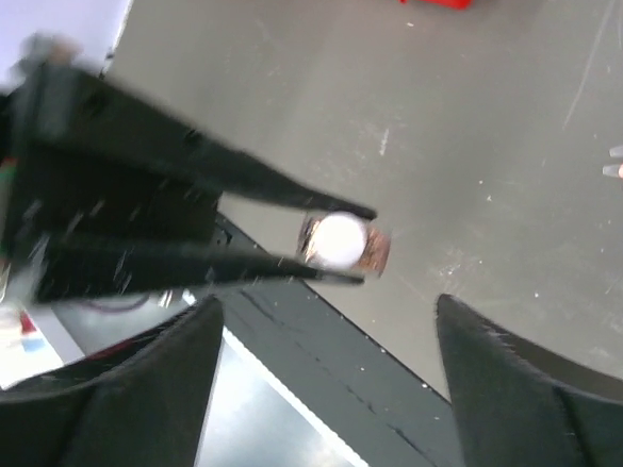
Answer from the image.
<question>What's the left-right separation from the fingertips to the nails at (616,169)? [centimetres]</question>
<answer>right by 22.6 cm</answer>
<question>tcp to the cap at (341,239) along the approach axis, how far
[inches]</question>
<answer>0.6 in</answer>
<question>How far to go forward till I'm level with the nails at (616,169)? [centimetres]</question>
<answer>17.9 cm</answer>
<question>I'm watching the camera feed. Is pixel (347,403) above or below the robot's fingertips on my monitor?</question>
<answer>below</answer>
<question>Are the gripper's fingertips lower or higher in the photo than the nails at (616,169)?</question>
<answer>lower</answer>
